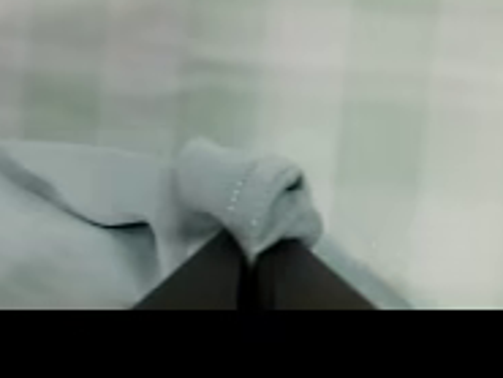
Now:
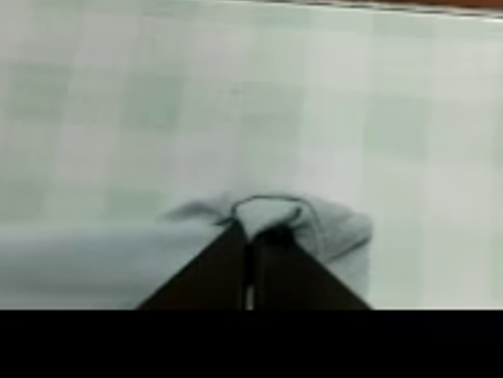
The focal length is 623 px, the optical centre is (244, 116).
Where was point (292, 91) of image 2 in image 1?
out of view
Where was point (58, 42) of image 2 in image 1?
out of view
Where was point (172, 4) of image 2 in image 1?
out of view
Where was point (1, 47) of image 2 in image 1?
out of view
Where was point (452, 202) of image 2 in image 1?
out of view
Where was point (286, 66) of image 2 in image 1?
out of view
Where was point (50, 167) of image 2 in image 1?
out of view
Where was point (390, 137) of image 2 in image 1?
out of view
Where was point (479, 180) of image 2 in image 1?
out of view
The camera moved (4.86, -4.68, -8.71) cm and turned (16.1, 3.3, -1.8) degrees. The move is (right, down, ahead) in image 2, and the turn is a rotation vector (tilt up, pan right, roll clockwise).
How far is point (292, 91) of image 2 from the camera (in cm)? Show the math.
In image 1: out of view, so can't triangulate
Estimated depth: about 39.8 cm
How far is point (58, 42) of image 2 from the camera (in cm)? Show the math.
In image 1: out of view, so can't triangulate
Estimated depth: about 42.1 cm
